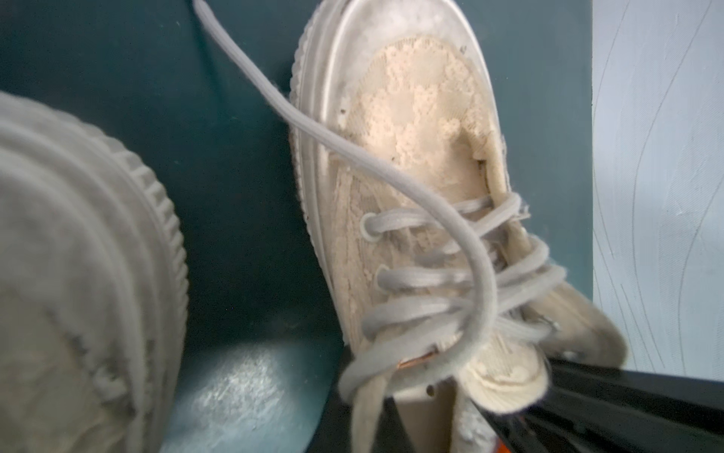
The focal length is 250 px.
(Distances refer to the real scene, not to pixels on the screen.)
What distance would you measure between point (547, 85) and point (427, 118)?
0.290 metres

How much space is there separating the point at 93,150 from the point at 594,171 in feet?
2.056

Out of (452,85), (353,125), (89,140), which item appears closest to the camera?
(89,140)

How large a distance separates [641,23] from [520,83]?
35.9cm

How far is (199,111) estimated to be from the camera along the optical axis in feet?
0.327

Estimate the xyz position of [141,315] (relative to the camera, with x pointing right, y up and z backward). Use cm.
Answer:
(-5.4, -2.2, -6.3)

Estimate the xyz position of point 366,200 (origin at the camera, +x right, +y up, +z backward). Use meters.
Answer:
(0.002, 0.007, -0.086)

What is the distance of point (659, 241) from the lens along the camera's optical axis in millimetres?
406

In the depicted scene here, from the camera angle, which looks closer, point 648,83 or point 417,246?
point 417,246

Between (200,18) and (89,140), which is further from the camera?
(200,18)

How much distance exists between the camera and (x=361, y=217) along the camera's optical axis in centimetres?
8.5

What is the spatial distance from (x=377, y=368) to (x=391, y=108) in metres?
0.087

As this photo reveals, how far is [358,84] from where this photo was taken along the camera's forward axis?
9.2 cm

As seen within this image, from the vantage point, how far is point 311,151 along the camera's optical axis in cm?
8.2

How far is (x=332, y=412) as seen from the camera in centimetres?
6.6

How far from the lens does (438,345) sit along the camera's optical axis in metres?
0.071

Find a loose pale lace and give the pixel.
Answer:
(348, 151)

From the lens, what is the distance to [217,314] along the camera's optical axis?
10.4 centimetres
